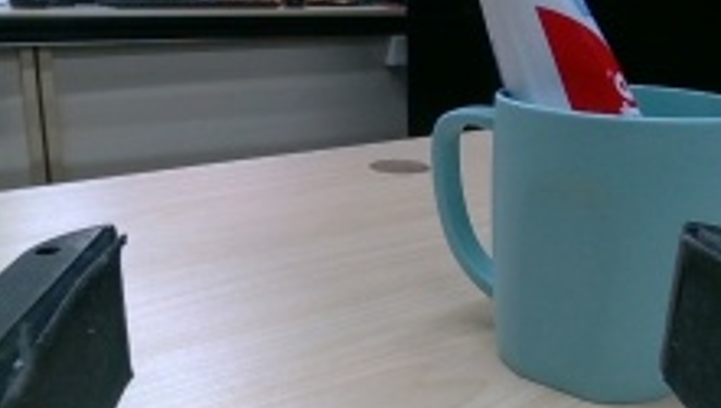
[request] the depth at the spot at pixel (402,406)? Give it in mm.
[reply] 242
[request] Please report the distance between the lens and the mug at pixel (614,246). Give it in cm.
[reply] 23.1
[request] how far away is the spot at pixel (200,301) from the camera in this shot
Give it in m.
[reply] 0.317
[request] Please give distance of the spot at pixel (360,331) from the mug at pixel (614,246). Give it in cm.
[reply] 11.2
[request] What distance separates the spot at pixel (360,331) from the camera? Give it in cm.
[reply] 29.6
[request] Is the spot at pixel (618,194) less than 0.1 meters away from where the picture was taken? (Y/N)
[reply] N
